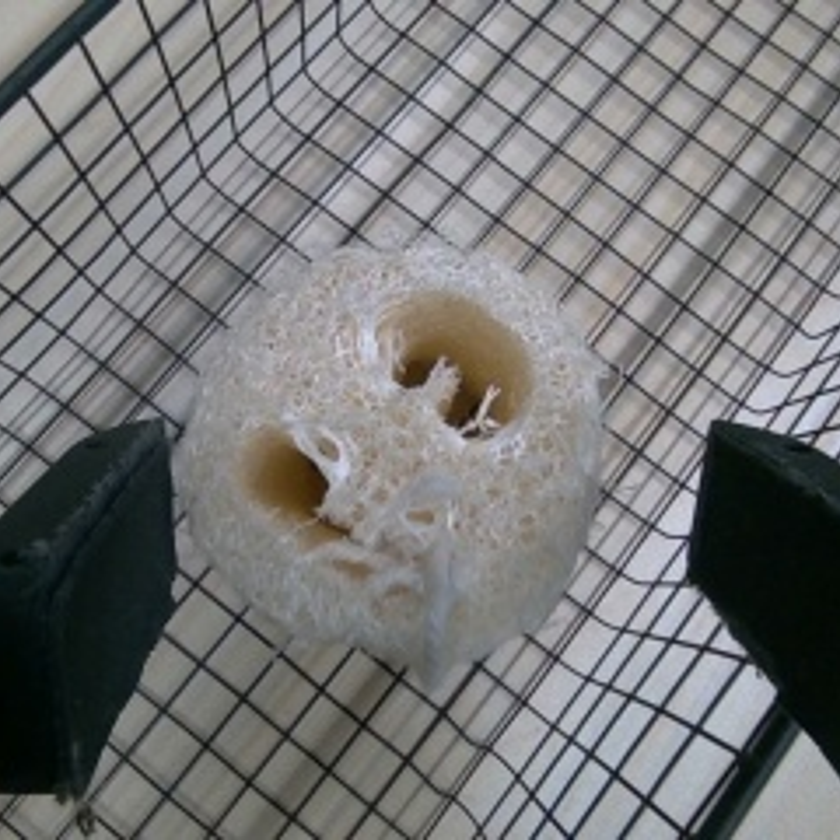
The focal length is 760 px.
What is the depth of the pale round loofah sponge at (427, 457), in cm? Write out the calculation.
Physical size ≈ 5.6 cm
Edges: (205, 381), (589, 513)
Size in the image = √((589 - 205)² + (513 - 381)²) = 406 px
Depth = focal length · physical size / size in the image = 760 · 5.6 / 406 = 10.5 cm
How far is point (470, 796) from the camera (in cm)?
17.4
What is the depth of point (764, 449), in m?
0.09
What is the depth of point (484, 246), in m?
0.20
